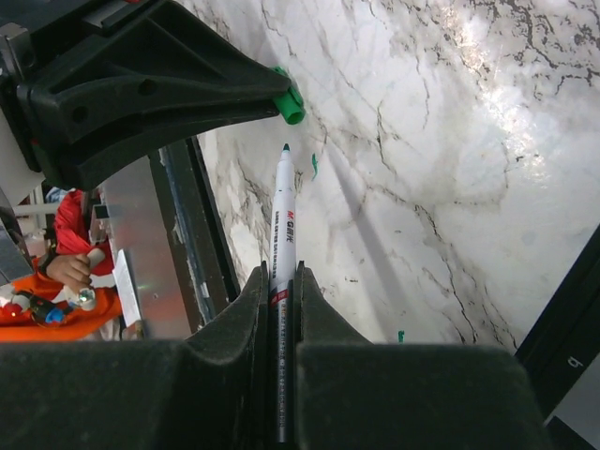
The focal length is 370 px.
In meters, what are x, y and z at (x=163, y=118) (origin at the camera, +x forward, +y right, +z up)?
(0.192, -0.073, 0.057)

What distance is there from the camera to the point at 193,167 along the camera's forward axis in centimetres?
37.9

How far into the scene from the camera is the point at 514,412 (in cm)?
3.1

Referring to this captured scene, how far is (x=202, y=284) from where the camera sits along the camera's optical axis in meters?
0.390

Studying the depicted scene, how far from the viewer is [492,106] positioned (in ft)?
0.420

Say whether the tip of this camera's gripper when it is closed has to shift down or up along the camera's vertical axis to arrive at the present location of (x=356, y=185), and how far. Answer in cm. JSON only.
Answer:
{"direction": "up", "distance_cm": 4.1}

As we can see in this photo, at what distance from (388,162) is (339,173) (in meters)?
0.033

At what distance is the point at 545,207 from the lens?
0.119 meters

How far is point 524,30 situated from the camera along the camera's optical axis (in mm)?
117

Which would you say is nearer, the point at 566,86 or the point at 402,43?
the point at 566,86

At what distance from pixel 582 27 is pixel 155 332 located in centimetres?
62.1

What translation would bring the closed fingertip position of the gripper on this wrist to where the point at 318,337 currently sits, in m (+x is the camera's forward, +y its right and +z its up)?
(-0.072, 0.009, -0.004)

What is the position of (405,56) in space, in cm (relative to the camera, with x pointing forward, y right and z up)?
(15.4, 4.3, 7.2)

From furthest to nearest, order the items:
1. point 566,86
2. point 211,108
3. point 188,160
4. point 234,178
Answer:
point 188,160 → point 234,178 → point 211,108 → point 566,86

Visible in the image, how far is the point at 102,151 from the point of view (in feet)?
0.576

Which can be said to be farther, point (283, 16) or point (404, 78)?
point (283, 16)

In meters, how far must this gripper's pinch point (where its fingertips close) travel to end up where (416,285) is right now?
0.060

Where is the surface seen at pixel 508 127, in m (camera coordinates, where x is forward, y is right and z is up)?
(0.125, 0.070, 0.034)

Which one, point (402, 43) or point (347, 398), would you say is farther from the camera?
point (402, 43)

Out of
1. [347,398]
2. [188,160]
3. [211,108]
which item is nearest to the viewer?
[347,398]

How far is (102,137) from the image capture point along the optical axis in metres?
0.178

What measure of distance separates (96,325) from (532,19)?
119.9 cm

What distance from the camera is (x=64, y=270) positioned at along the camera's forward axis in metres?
0.892

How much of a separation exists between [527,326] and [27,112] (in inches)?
8.11

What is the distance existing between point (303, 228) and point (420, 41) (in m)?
0.121

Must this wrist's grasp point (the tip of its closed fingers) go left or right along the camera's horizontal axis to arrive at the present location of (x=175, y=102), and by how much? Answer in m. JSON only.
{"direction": "left", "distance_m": 0.057}

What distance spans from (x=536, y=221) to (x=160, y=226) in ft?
1.466
